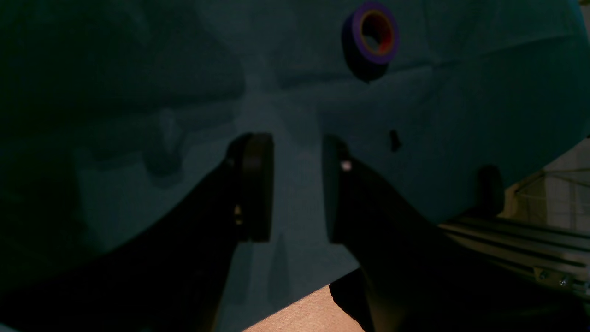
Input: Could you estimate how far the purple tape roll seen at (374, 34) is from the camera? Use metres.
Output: 0.22
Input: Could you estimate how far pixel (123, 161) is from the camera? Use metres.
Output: 0.14
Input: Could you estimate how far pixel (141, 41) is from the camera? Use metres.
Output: 0.14
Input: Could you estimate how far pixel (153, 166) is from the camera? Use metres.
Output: 0.15
